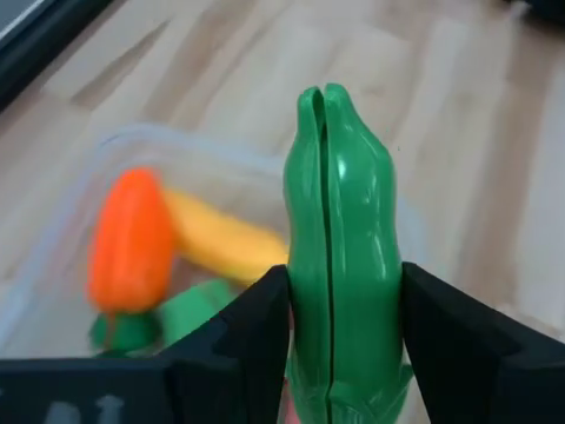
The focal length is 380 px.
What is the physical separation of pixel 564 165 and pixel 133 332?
33.3 centimetres

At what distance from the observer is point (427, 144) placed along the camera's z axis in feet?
0.950

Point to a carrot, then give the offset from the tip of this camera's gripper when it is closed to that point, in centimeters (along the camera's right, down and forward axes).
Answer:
(130, 242), offset (-8.7, -0.6, 7.2)

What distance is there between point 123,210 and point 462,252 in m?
0.215

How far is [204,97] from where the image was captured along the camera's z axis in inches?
11.36

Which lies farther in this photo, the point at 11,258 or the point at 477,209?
the point at 477,209

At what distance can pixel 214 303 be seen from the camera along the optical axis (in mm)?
186

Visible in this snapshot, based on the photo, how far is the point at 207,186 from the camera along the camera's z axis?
26.1 cm

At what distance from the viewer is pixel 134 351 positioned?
187 mm

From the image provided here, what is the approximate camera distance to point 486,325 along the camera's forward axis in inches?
2.57

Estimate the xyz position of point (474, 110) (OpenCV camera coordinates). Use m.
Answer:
(0.160, -0.085, 0.306)

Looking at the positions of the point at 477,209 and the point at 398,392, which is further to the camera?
the point at 477,209

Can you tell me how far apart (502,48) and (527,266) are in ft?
0.680

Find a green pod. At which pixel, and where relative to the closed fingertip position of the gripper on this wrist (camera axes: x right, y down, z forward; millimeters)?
[339, 236], offset (-4, -15, -20)

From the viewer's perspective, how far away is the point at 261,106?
28.9 centimetres

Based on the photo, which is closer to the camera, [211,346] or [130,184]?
[211,346]

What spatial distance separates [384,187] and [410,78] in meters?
0.261

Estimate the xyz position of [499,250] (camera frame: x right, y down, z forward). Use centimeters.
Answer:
(15.4, 2.7, 26.0)

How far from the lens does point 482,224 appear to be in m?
0.267
